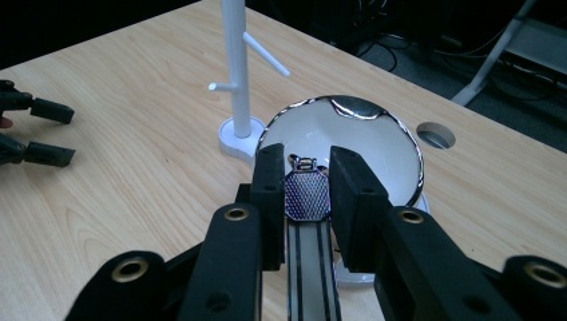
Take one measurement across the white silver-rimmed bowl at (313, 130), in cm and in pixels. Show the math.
Physical span ≈ 12.1 cm
Opposite edges: (279, 112), (423, 169)
Apparent span = √((423 − 279)² + (169 − 112)²) = 155 px
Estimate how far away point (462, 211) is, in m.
0.31
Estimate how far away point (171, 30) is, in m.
0.54
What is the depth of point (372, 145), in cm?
26.1
